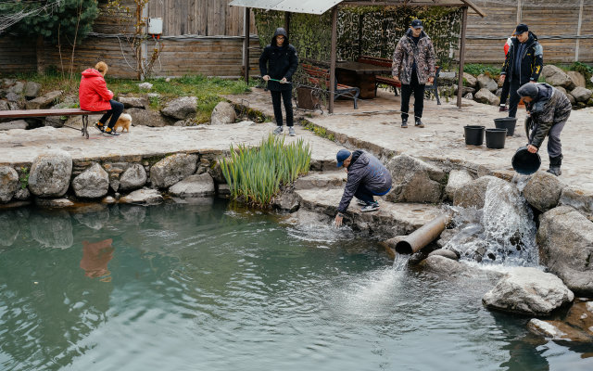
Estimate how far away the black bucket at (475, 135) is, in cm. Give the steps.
Edge pixels: (463, 135), (484, 135)
Actual span ~ 29.4 cm
Apparent span = 484 - 463 = 21 px
Focal length ~ 680 px
Depth = focal length * actual span / apparent span = 680 * 29.4 / 21 = 952.0 cm
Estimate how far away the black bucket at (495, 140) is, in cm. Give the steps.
Edge pixels: (485, 137), (506, 137)
Actual span ~ 30.3 cm
Apparent span = 506 - 485 = 21 px
Depth = focal length * actual span / apparent span = 680 * 30.3 / 21 = 981.1 cm
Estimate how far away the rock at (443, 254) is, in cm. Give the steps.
Edge pixels: (428, 253), (459, 258)
Actual span ~ 35.5 cm
Apparent span = sqrt((459 - 428)**2 + (258 - 253)**2) = 31 px
Depth = focal length * actual span / apparent span = 680 * 35.5 / 31 = 778.7 cm
